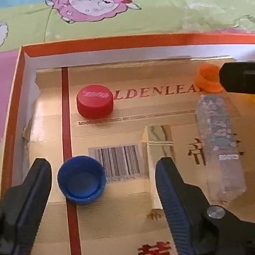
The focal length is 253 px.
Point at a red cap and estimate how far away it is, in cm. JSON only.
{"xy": [94, 102], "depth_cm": 19.6}
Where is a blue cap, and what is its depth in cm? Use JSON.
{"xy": [81, 178], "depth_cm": 15.3}
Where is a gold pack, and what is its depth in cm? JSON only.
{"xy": [158, 139], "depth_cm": 16.3}
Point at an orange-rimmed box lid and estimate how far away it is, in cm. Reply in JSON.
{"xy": [15, 108], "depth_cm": 18.1}
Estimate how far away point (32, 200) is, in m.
0.088
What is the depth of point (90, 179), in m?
0.153
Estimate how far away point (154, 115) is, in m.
0.201
